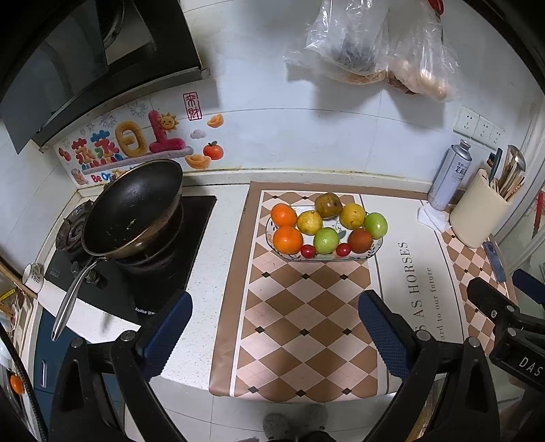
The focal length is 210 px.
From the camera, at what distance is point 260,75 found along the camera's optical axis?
371 mm

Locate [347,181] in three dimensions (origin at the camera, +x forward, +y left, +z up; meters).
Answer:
(0.580, -0.219, 0.147)

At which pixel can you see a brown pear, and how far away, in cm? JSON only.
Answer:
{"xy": [328, 205], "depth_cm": 44.4}

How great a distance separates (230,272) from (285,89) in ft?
1.413

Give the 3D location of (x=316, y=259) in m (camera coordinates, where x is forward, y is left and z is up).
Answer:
(0.431, -0.091, -0.061)

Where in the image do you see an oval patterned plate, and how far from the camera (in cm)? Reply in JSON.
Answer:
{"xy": [375, 250], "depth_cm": 41.8}

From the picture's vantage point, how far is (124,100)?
0.320 metres

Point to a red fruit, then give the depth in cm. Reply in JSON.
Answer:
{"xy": [360, 240], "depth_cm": 40.6}

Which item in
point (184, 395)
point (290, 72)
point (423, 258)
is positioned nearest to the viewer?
point (290, 72)

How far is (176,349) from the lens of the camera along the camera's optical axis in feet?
1.079

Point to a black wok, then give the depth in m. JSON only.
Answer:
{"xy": [132, 211], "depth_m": 0.482}

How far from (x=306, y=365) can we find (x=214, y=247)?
0.328 m

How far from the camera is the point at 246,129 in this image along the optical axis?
0.489 m

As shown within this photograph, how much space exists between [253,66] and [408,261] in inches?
22.60

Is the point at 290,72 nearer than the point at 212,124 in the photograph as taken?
Yes

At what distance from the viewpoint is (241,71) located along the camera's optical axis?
1.191ft

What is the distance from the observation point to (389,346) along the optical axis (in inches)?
2.87

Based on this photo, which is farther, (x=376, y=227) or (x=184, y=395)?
(x=184, y=395)

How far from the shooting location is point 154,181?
492 millimetres

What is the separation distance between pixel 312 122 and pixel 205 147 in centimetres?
30.0

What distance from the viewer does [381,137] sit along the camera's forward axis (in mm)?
462
